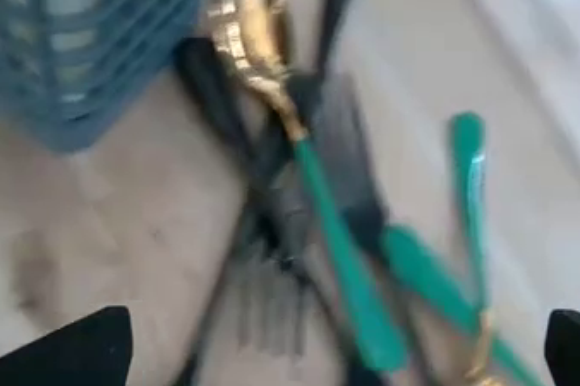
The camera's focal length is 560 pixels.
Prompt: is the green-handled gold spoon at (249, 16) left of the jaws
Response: yes

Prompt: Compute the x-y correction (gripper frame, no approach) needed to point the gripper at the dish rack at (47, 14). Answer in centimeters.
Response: left by 6.5 centimeters, then up by 5.9 centimeters

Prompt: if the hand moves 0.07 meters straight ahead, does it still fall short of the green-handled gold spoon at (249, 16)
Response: yes

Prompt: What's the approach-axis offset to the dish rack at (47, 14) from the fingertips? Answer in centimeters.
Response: approx. 3.9 centimeters

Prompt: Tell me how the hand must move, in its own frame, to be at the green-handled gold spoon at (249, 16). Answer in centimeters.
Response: left by 2.7 centimeters, then up by 6.0 centimeters, then forward by 13.7 centimeters

